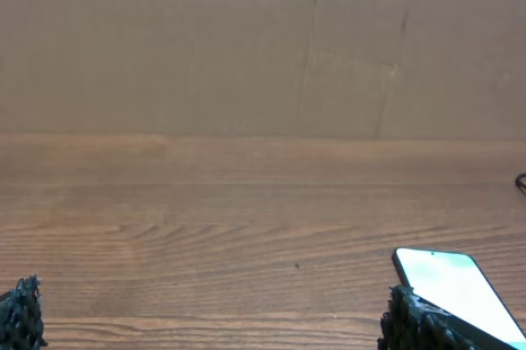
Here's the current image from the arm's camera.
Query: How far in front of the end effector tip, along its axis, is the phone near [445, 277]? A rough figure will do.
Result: roughly 19 centimeters
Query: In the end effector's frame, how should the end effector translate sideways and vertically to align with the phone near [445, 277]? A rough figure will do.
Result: right by 21 centimeters, down by 15 centimeters
